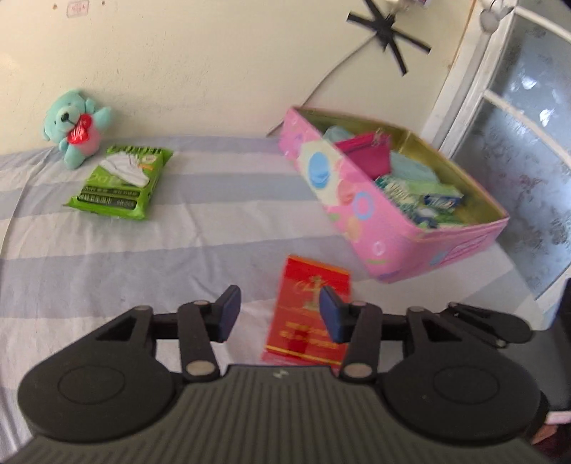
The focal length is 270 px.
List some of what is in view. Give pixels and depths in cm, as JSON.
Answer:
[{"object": "green wipes pack", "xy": [120, 182], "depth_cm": 22.4}, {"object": "pink biscuit tin", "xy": [357, 214], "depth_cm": 25.6}, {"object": "teal plush bear", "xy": [75, 127], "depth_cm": 24.2}, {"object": "bed", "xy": [215, 232], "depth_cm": 23.8}, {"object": "magenta zip pouch", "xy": [364, 154], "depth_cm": 31.0}, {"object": "red box", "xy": [309, 311], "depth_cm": 17.6}]

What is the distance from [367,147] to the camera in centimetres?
30.8

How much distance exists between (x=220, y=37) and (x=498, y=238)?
2.243 ft

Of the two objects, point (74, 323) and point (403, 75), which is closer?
point (74, 323)

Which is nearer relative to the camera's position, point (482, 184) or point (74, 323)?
point (74, 323)

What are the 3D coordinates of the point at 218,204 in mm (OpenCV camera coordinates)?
(-62, -26, 269)

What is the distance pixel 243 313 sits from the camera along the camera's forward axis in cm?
18.6

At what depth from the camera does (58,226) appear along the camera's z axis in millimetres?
191

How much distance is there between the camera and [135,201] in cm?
21.5

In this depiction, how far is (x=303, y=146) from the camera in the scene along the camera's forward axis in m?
0.341

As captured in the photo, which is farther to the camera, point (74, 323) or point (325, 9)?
point (325, 9)

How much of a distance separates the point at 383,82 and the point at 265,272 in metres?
0.449

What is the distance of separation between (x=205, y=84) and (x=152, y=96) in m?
0.079

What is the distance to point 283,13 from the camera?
0.293 metres

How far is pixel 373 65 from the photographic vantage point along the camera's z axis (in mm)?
403

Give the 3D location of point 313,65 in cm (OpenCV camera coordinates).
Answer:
(5.6, -26.9, 37.3)

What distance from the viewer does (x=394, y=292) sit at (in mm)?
237

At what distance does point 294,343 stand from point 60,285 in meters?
0.183
